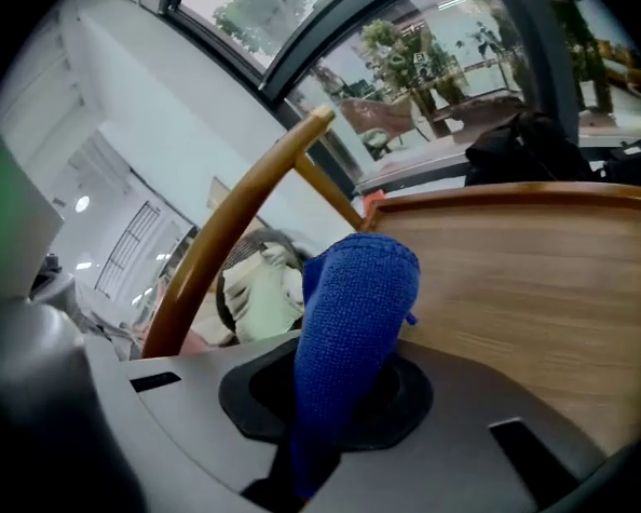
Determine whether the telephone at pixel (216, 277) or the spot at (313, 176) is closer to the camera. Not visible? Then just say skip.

skip

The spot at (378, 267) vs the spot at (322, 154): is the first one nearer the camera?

Yes

